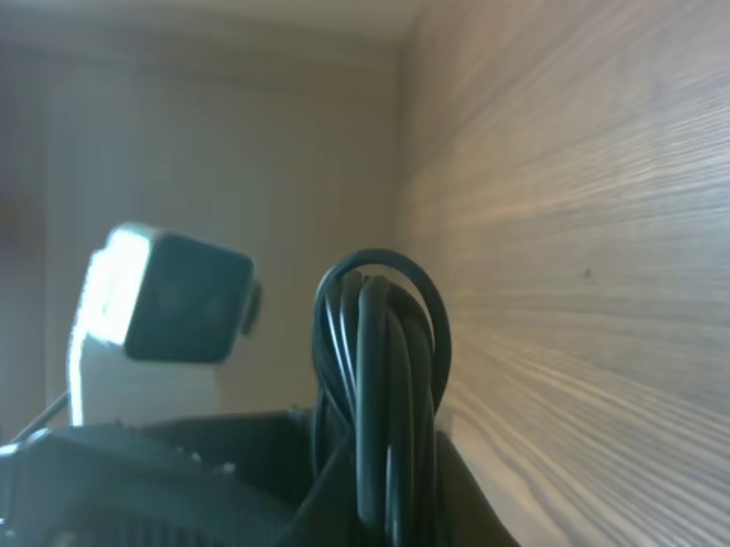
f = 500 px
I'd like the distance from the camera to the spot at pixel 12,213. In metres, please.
0.883 m, roughly.
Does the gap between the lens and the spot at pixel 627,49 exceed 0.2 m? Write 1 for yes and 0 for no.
1
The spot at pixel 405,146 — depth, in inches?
34.4 in.
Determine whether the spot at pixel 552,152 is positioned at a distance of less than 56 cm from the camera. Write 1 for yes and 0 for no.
1
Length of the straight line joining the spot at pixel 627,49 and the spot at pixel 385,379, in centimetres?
Around 34.8 cm.
